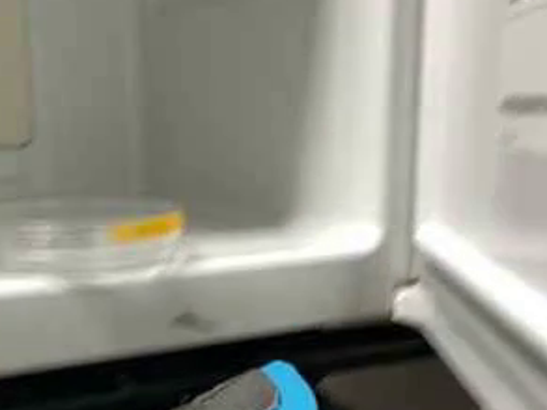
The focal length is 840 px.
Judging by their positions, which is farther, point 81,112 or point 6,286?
point 81,112

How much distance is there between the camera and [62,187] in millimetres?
589

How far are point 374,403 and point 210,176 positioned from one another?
202 mm

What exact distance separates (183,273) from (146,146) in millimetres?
289

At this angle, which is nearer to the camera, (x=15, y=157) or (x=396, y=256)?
(x=396, y=256)

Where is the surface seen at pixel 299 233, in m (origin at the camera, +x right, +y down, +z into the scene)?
(0.012, 0.014, 0.405)

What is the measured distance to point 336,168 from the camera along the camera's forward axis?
406mm

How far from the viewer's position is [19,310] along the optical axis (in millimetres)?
300

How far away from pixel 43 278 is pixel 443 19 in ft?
0.635

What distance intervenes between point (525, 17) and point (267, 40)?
0.566 feet

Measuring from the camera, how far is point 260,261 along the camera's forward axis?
0.349 metres

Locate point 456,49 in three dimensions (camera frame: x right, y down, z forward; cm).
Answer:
(7.2, -6.2, 35.9)

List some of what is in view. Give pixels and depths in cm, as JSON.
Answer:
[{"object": "dish", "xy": [70, 239], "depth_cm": 31.4}]

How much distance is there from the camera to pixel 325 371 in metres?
0.355

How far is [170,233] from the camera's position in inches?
13.16

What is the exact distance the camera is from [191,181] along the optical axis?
1.801ft

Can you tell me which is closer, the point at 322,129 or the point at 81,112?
the point at 322,129

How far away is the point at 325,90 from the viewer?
1.353 ft
